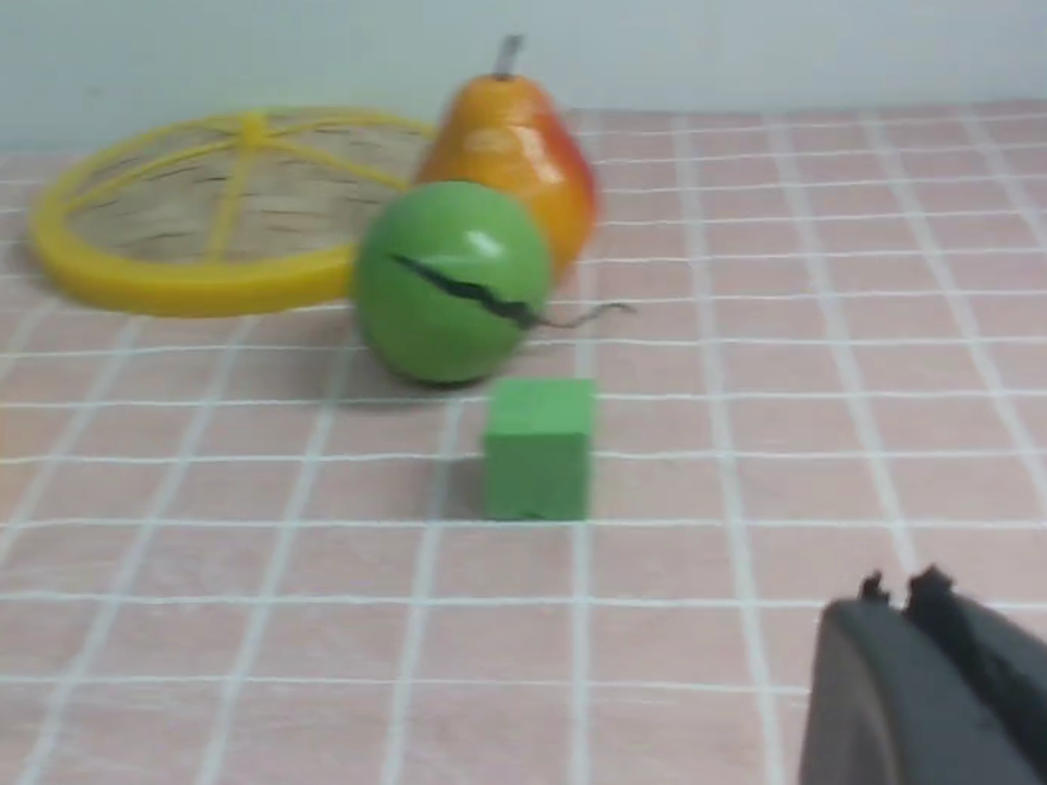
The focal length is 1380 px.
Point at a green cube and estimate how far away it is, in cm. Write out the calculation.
Pixel: (539, 435)
Edges: (539, 379), (539, 519)
Size in the image = 519 - 379 = 140 px
Real size ≈ 4.7 cm
Depth = focal length × real size / size in the image = 1380 × 4.7 / 140 = 46.3 cm
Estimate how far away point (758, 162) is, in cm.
70.1
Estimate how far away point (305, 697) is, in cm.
38.9
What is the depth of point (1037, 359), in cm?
51.4
